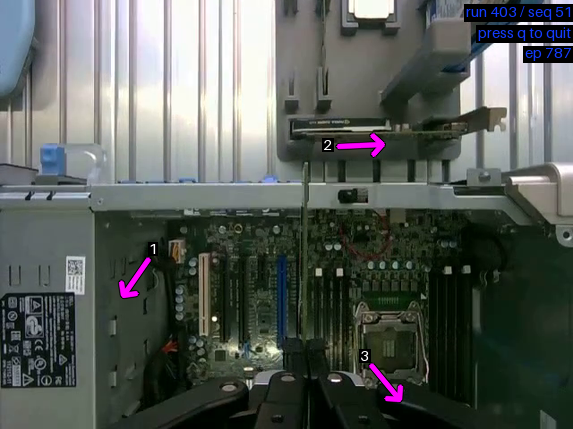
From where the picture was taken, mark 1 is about 28 centimeters away.
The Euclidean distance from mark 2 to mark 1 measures 30 centimeters.
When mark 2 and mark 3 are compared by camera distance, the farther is mark 2.
